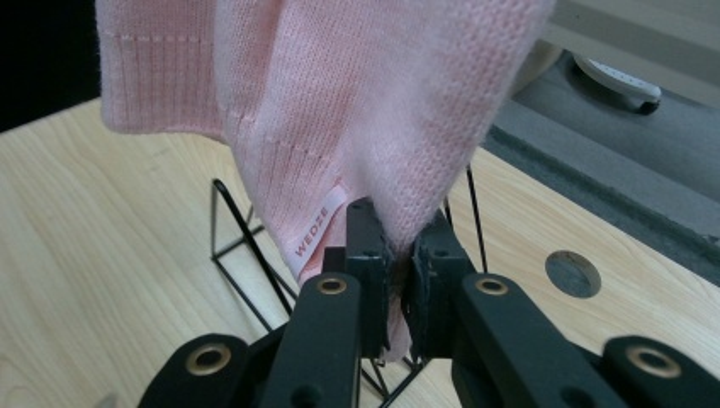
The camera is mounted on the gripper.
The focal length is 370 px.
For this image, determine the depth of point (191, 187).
Close to 0.386 m.
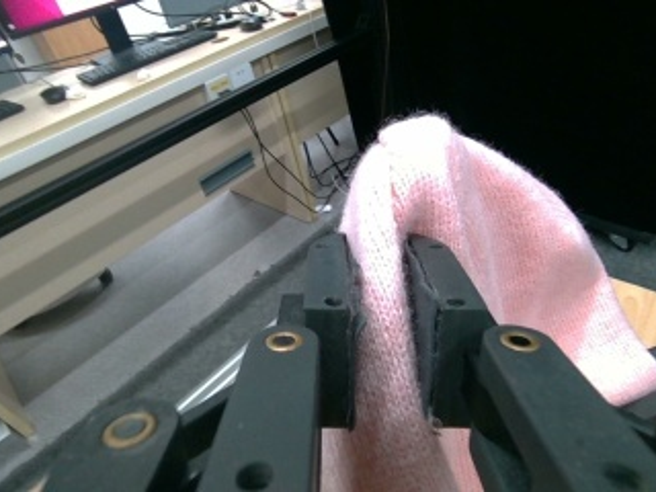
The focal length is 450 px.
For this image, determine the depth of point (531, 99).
Close to 1.270 m.
